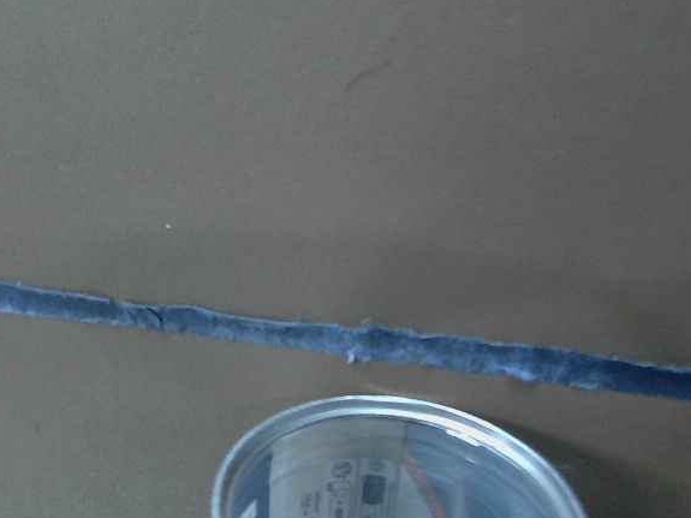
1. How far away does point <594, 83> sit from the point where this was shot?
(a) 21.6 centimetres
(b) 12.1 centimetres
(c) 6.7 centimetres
(b)
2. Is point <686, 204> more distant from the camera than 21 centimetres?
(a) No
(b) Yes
(a)
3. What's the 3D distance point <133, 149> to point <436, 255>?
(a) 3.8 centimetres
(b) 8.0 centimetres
(b)
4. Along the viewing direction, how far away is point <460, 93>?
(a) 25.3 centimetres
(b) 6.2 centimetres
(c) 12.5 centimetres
(c)
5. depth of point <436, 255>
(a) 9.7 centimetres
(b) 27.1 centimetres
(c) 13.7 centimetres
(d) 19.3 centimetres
(c)
